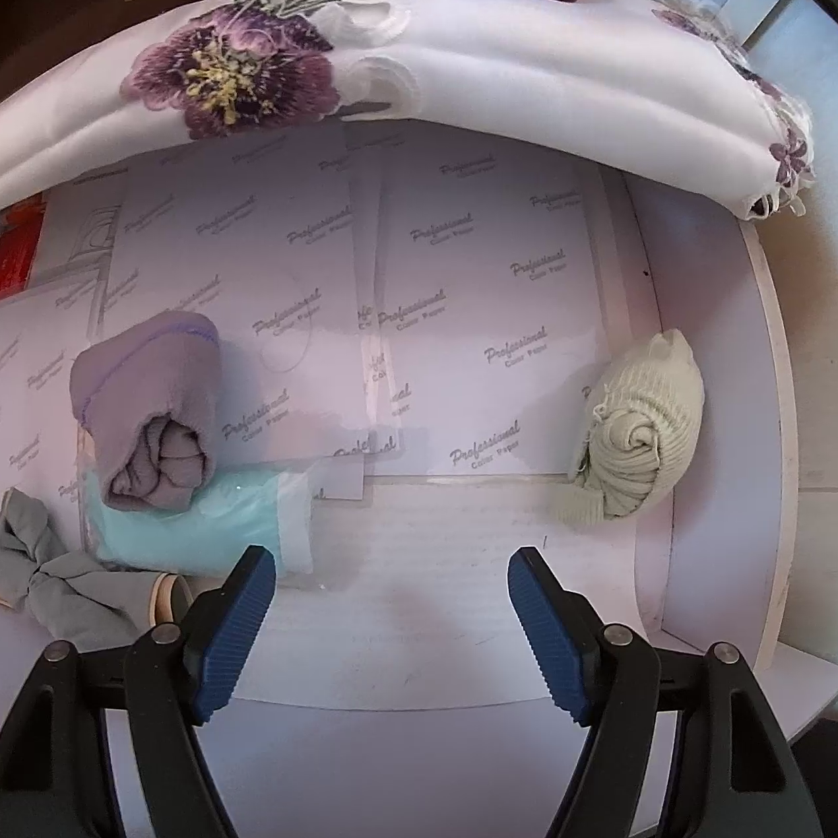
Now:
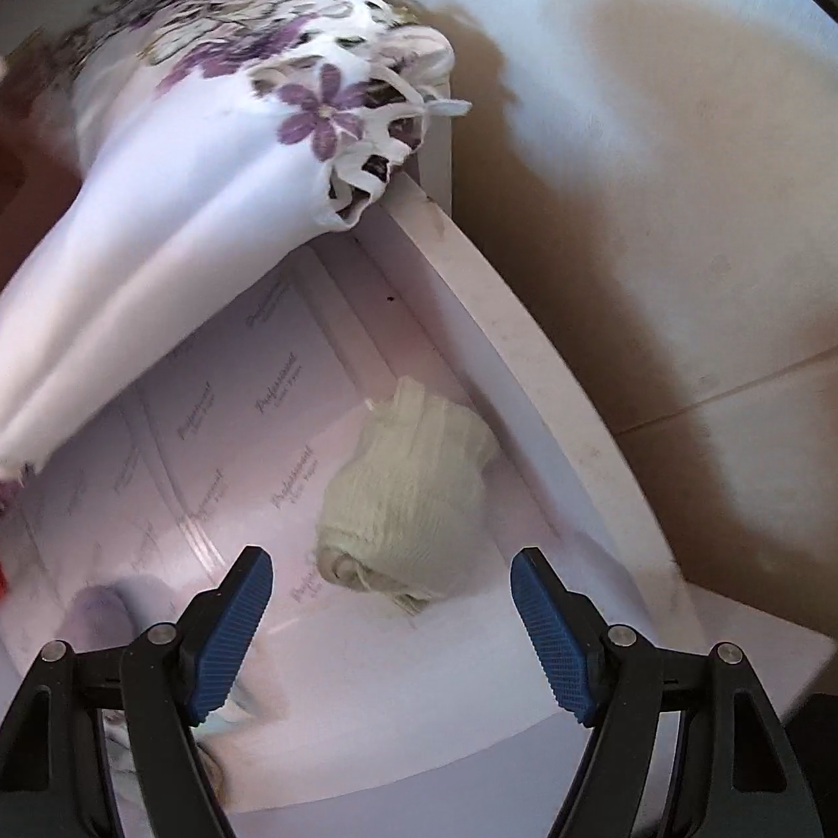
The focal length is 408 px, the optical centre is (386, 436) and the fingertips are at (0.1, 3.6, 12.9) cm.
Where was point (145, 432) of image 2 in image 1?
[370, 208]
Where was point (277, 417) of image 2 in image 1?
[527, 287]
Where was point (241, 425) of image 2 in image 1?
[487, 270]
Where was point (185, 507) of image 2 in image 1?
[379, 301]
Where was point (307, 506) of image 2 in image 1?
[529, 382]
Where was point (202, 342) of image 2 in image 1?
[481, 179]
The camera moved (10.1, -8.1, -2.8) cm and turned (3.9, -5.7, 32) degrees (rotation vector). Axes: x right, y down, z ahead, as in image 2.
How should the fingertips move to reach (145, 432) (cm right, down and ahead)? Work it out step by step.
Same point in image 1: (370, 208)
Lens distortion: too large to triangulate
Depth ≈ 21.1 cm
Right of the camera ≈ -14.3 cm
Down from the camera ≈ -0.2 cm
From the fingertips = (right, down, depth) - fingertips = (-14.3, -0.2, 21.1) - (0.1, 3.6, 12.9) = (-14.4, -3.8, 8.2) cm
Between the fingers? no
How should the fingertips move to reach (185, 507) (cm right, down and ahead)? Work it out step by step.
Same point in image 1: (379, 301)
Lens distortion: too large to triangulate
Depth ≈ 20.0 cm
Right of the camera ≈ -11.0 cm
Down from the camera ≈ 3.8 cm
From the fingertips = (right, down, depth) - fingertips = (-11.0, 3.8, 20.0) - (0.1, 3.6, 12.9) = (-11.1, 0.2, 7.1) cm
Between the fingers? no
